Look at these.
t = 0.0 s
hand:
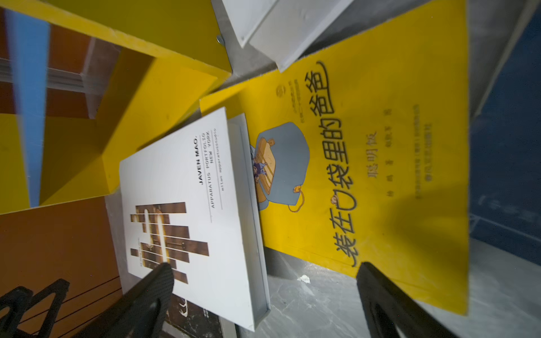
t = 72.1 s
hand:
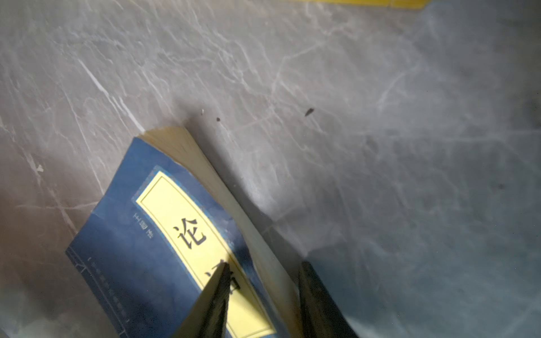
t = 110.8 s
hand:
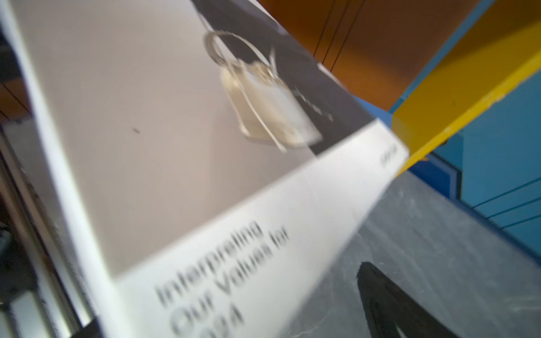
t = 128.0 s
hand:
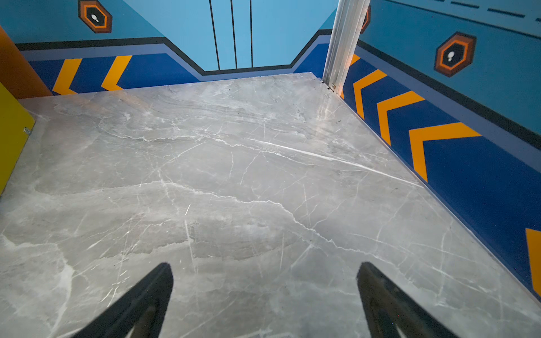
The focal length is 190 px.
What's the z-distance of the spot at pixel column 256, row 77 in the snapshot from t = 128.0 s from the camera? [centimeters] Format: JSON {"value_cm": 42.6}
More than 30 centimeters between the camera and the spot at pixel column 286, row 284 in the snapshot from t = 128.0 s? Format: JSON {"value": false}
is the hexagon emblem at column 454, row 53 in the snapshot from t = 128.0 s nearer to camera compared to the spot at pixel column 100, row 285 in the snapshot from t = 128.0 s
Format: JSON {"value": false}
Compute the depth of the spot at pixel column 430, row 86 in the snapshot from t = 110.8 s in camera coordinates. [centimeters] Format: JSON {"value_cm": 35.1}
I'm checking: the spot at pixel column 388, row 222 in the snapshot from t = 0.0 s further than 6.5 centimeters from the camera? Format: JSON {"value": true}
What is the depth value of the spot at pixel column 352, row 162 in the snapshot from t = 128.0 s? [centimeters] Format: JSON {"value_cm": 25.5}
